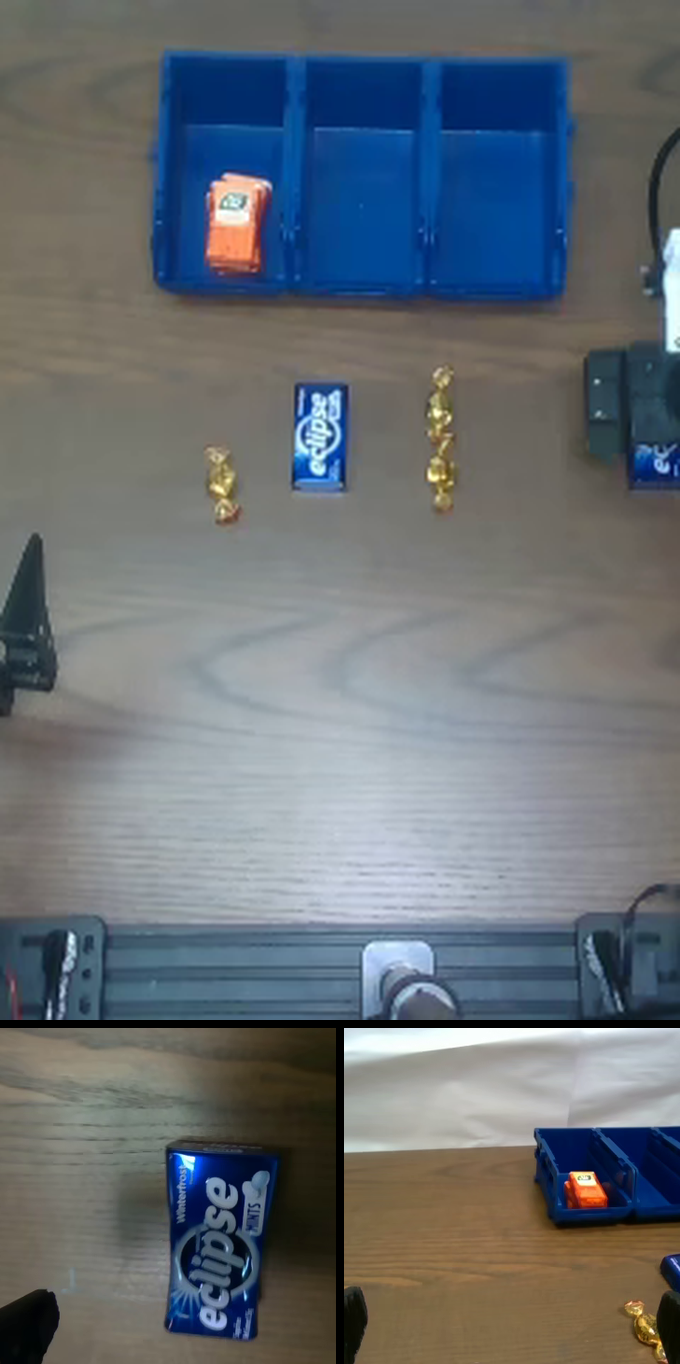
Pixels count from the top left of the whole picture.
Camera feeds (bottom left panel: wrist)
In which direction and by how much should the end effector translate sideways to align with the blue rectangular mint box near (219,1250)? (Unit: cm)
It's 0.6 cm right.

What's the range from the camera to the blue rectangular mint box near (219,1250)? (Unit: cm)
About 11.2 cm.

